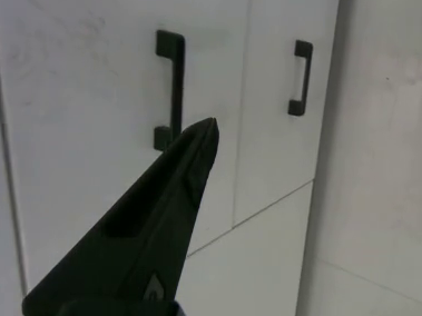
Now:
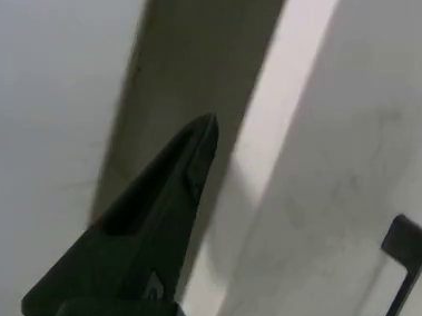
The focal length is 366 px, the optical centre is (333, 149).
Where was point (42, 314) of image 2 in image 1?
on the gripper
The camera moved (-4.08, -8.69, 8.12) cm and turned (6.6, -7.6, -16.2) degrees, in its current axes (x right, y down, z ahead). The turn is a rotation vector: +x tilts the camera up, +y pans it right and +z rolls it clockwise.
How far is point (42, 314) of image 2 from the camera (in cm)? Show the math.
In image 1: it moves with the camera, so can't triangulate
Depth by eye ≈ 6.3 cm
